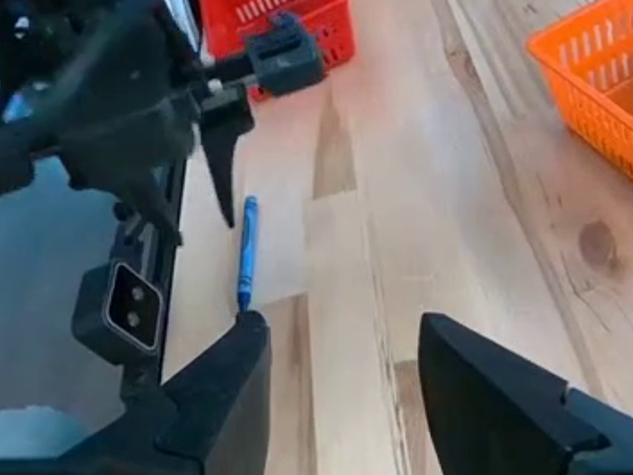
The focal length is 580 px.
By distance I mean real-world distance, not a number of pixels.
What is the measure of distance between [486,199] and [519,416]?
0.278 m

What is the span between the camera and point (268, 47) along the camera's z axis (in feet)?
0.930

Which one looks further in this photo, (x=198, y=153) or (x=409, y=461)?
(x=198, y=153)

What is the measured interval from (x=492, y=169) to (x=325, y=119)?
13.6 centimetres

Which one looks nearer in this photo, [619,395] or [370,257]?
[619,395]

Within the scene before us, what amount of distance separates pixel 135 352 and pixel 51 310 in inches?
60.53

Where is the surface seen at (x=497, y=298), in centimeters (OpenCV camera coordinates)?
(9.1, 3.1, 29.5)

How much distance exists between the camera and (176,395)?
0.230 feet

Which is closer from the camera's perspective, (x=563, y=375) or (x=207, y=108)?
(x=563, y=375)

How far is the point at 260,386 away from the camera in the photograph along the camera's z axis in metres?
0.086

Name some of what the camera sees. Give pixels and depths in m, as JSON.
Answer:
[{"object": "blue crayon", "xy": [246, 253], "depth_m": 0.369}]

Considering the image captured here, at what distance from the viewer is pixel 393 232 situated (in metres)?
0.343

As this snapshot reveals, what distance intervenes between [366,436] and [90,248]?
171.0cm

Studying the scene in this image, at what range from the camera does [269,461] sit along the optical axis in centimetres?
28.6

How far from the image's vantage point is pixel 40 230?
1.982 meters

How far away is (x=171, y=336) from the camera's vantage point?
1.173ft

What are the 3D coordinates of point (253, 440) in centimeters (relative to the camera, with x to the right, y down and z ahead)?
(-0.9, 2.9, 8.2)

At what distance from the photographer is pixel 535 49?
309mm
